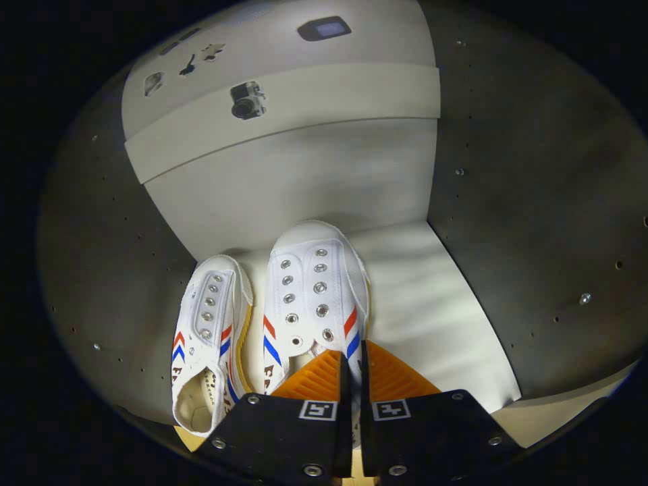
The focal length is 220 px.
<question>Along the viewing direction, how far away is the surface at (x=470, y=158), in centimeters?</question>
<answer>13.9</answer>
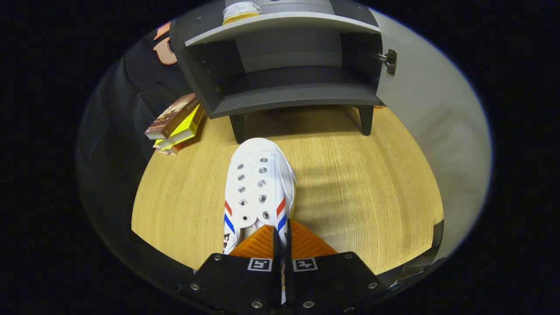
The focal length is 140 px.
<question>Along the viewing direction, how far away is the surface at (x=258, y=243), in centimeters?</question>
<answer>9.5</answer>
